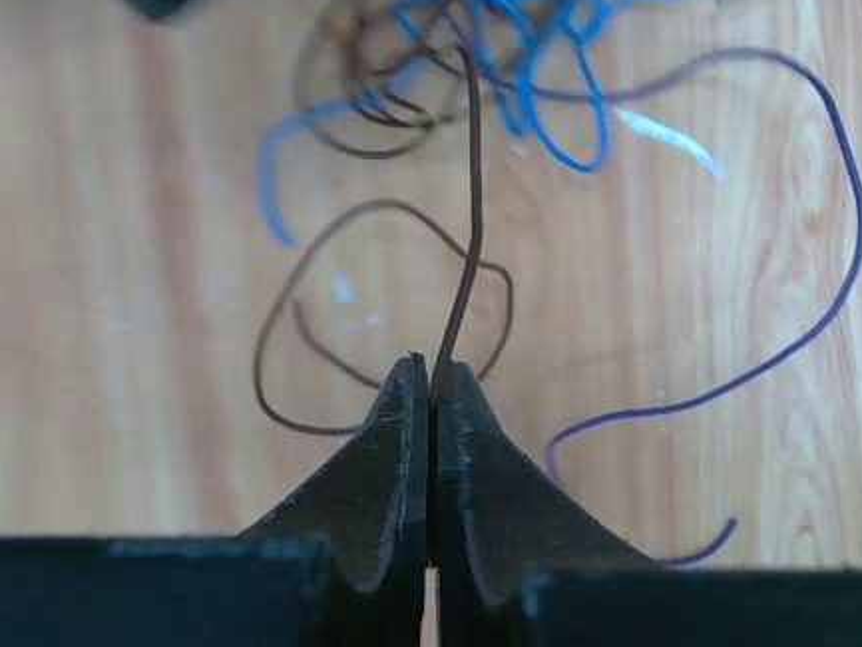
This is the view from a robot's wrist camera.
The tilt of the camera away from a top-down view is 16°.
